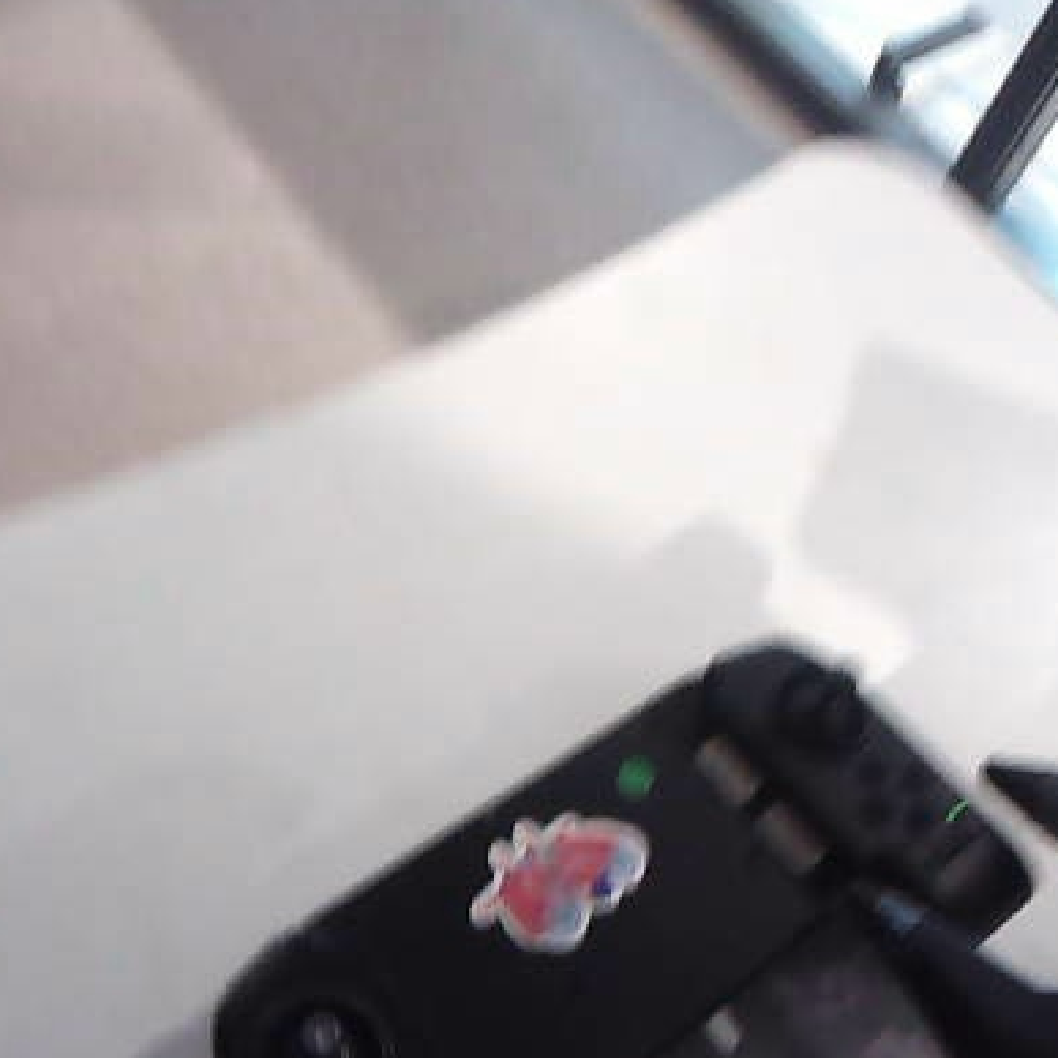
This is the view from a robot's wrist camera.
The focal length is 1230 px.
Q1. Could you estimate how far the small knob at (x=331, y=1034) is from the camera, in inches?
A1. 11.4

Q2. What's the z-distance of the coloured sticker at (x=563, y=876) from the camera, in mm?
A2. 330

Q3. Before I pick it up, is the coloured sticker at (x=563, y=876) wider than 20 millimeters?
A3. Yes.

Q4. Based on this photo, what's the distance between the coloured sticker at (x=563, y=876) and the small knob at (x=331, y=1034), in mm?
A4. 75

